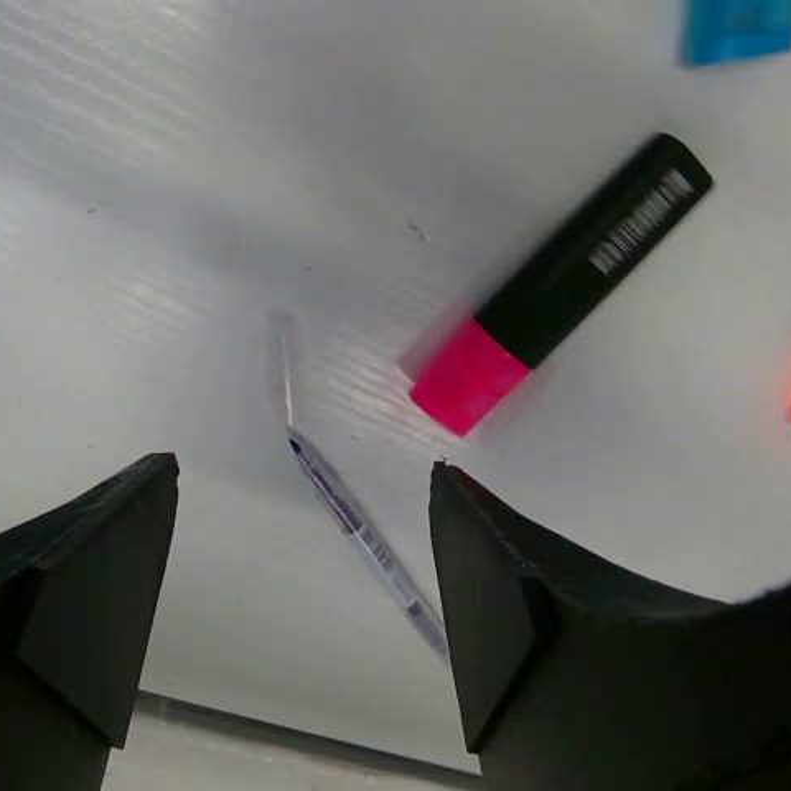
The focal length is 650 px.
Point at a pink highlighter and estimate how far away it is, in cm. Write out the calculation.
Position in the image: (572, 272)
Edges: (430, 414), (691, 153)
Apparent size = sqrt((691 - 430)**2 + (414 - 153)**2) = 369 px
Actual size ~ 10.4 cm
Depth = focal length * actual size / apparent size = 650 * 10.4 / 369 = 18.3 cm
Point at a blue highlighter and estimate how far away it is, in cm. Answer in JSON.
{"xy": [725, 28], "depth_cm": 15.9}
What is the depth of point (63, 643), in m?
0.087
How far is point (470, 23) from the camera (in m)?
0.166
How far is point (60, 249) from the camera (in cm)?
19.0
